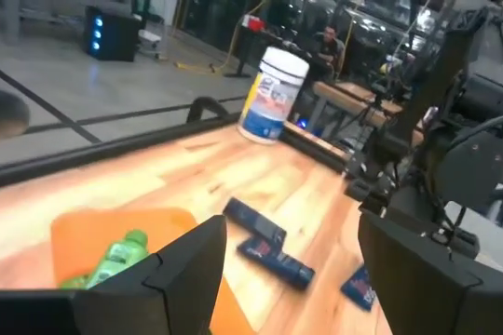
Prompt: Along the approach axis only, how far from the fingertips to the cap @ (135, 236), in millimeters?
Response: roughly 155 mm

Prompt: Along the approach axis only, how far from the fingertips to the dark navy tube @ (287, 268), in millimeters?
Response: roughly 220 mm

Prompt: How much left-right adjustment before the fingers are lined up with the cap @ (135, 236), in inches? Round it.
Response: left by 6 in

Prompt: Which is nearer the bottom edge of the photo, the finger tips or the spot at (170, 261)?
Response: the spot at (170, 261)

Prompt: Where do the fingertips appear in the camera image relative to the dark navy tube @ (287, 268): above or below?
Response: above

